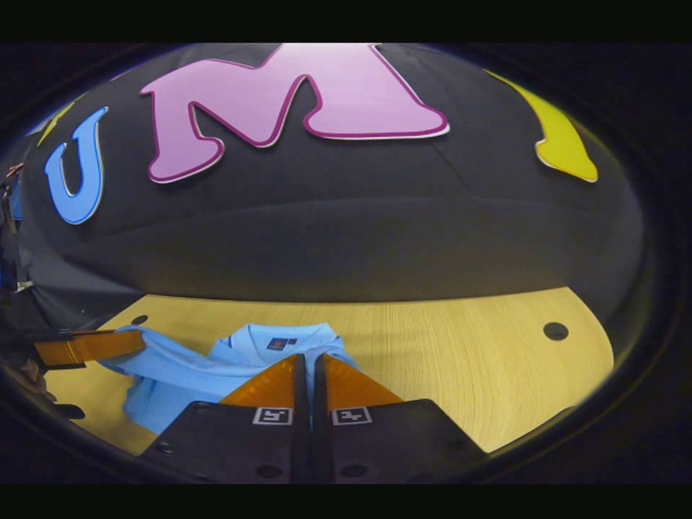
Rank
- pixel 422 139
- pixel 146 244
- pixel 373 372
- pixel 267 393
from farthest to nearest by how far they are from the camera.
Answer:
pixel 146 244 → pixel 373 372 → pixel 422 139 → pixel 267 393

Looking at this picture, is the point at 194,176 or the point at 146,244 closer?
the point at 194,176

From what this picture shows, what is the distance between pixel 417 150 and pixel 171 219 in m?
0.387

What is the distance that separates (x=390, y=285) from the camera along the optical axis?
0.364m

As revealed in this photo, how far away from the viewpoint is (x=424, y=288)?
14.35 inches

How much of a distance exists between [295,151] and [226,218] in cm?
15.3

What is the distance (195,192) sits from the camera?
0.798 ft

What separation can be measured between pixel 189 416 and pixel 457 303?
0.433 m

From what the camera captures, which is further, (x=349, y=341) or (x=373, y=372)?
(x=349, y=341)

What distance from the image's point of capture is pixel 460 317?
336 millimetres

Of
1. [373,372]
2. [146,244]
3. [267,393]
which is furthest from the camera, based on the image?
[146,244]

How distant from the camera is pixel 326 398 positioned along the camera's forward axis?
8.0 cm

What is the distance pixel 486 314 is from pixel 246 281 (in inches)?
18.32

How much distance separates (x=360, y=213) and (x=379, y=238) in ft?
0.161

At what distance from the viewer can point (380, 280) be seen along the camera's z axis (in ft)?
1.168

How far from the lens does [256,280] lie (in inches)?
14.75

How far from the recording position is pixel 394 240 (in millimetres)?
300

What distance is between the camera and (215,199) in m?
0.255

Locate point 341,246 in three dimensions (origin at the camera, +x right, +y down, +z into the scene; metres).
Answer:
(-0.006, -0.022, 0.312)

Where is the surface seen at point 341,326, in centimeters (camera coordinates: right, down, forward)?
(-0.5, 13.0, 35.9)

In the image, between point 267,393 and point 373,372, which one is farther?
point 373,372

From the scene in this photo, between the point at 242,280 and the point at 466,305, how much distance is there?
0.435 metres

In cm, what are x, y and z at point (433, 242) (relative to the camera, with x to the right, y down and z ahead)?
(12.9, -3.0, 29.7)
